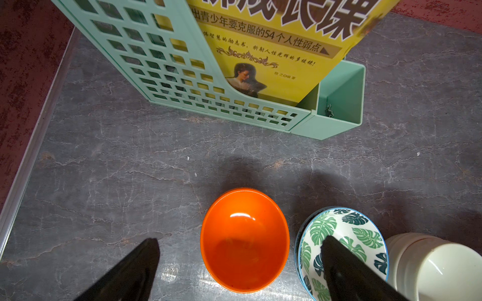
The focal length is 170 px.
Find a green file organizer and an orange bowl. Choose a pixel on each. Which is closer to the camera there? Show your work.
Green file organizer: pixel (174, 73), depth: about 19.9 cm
Orange bowl: pixel (245, 233), depth: about 25.2 cm
Compare the depths: 19.9 < 25.2
Closer to the camera: green file organizer
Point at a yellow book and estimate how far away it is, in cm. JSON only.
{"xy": [278, 43], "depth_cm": 14.8}
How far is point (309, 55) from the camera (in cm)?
15.4
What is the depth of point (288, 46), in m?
0.148
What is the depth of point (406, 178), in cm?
31.1
